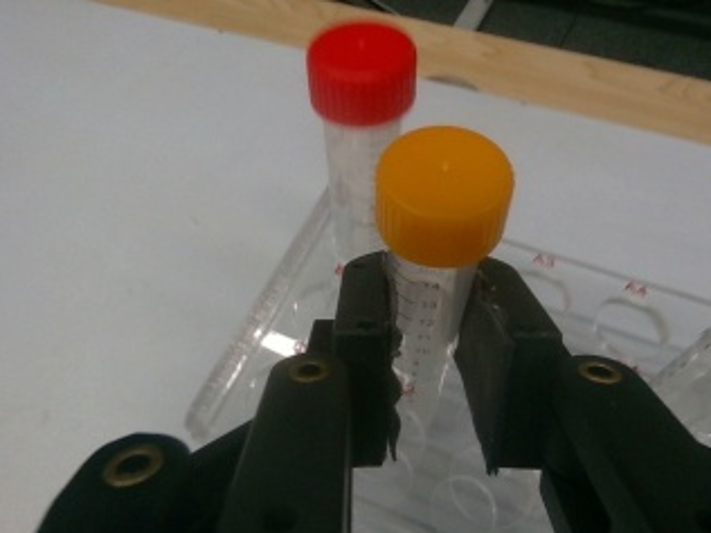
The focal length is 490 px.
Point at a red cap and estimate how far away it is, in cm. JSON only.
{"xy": [363, 55], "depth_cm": 8.7}
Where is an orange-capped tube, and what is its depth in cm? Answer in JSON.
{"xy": [446, 174], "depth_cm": 5.9}
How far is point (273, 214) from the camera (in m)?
0.231
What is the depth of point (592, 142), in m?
0.262
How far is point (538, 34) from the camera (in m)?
1.426
